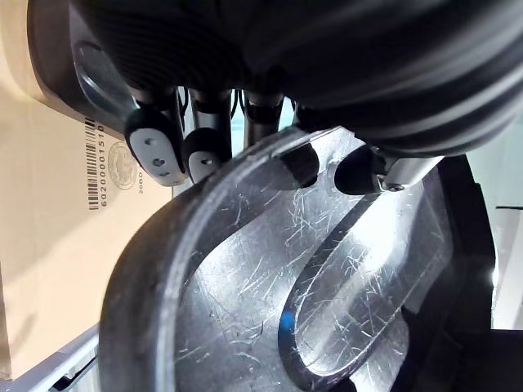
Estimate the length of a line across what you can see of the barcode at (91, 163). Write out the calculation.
Physical size ≈ 9.7 cm
Edge pixels: (89, 118), (94, 209)
Size in pixels = √((94 − 89)² + (209 − 118)²) = 91 px
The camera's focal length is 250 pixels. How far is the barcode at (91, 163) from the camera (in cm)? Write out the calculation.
Depth = focal length × physical size / size in pixels = 250 × 9.7 / 91 = 26.6 cm
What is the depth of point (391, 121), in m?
0.059
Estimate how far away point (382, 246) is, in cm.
18.4
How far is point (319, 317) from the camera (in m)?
0.141
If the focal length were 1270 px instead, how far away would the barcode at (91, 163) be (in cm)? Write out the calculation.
Depth = focal length × physical size / size in pixels = 1270 × 9.7 / 91 = 135.4 cm
